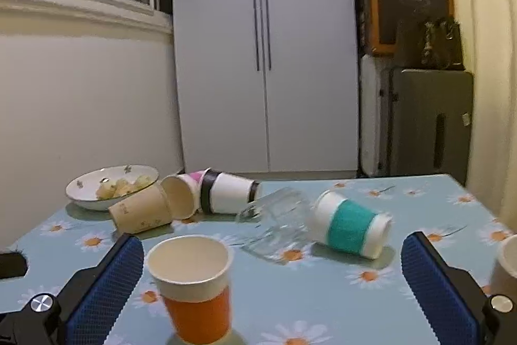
**Which direction, right or left from the camera's perspective, does the brown paper cup at pixel (144, 211) travel if someone pushes it directly toward the teal-banded cup at pixel (339, 222)? Answer in JSON.**
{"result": "right"}

**If a divider is placed between the teal-banded cup at pixel (339, 222) and the brown paper cup at pixel (144, 211), on which side of it in the image does the brown paper cup at pixel (144, 211) end up, right or left? Answer in JSON.**
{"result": "left"}

